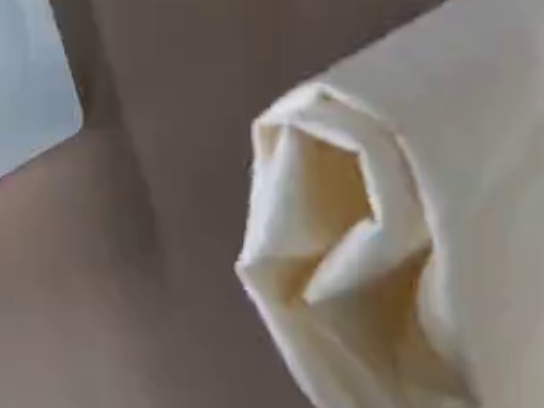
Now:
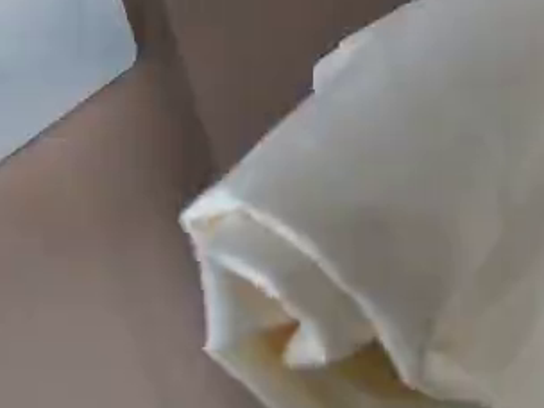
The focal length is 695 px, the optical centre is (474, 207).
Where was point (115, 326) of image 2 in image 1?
[54, 380]
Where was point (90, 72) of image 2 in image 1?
[34, 133]
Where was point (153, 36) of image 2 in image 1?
[99, 103]
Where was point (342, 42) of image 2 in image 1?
hidden
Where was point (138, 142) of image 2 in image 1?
[82, 203]
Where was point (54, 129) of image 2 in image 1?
out of view
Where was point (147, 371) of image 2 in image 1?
out of view
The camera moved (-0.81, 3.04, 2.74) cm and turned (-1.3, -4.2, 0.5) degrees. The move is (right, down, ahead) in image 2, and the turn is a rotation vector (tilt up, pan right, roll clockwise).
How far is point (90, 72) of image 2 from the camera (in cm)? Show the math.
Same point in image 1: (34, 133)
Lens distortion: small
With the camera's turn undone = (34, 133) rotated by (1.3, 4.2, -0.5) degrees = (101, 124)
Parallax in y = 124 - 72 = 52 px
Pixels from centre = 124 - 207 = -83 px
Depth = (focal length * move down - pixels from centre * move ahead) / parallax = (695 * 3.04 - (-83) * 2.74) / 52 = (2112.8 - (-227.42)) / 52 = 2340.22 / 52 = 45.0 cm
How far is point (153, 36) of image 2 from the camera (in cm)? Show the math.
Same point in image 1: (99, 103)
Lens distortion: small
With the camera's turn undone = (99, 103) rotated by (1.3, 4.2, -0.5) degrees = (160, 94)
Parallax in y = 94 - 36 = 58 px
Pixels from centre = 94 - 207 = -113 px
Depth = (focal length * move down - pixels from centre * move ahead) / parallax = (695 * 3.04 - (-113) * 2.74) / 58 = (2112.8 - (-309.62)) / 58 = 2422.42 / 58 = 41.8 cm
